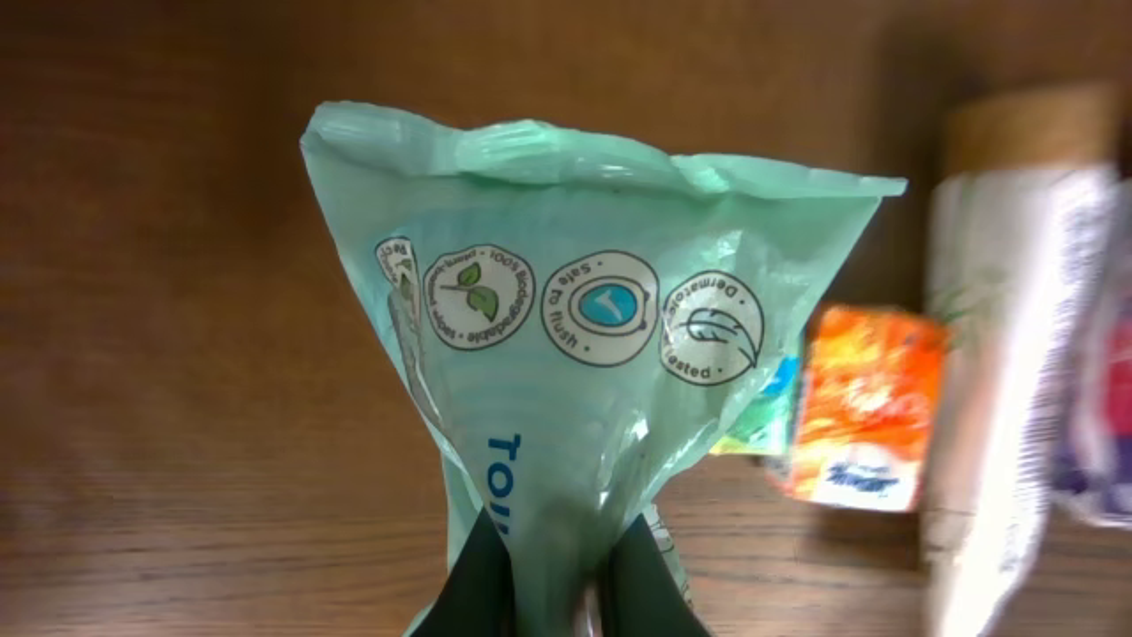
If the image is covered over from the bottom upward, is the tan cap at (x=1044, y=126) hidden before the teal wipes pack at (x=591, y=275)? no
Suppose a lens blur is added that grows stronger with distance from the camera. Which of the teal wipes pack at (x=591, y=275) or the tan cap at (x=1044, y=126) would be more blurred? the tan cap
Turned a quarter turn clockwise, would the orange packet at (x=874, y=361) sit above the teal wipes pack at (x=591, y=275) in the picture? no
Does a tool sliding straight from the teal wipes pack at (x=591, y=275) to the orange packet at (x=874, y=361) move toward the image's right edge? yes
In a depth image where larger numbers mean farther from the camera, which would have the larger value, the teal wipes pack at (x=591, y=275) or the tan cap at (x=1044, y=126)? the tan cap
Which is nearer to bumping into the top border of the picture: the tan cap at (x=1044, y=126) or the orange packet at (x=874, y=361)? the tan cap
